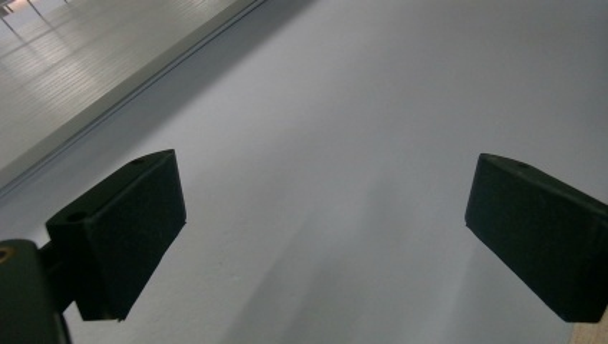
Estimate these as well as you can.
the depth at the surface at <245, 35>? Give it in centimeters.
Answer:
25.3 centimetres
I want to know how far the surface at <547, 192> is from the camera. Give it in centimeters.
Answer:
6.7 centimetres
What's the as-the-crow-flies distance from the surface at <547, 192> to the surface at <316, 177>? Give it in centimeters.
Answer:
11.2 centimetres
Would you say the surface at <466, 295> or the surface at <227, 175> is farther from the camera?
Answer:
The surface at <227, 175>
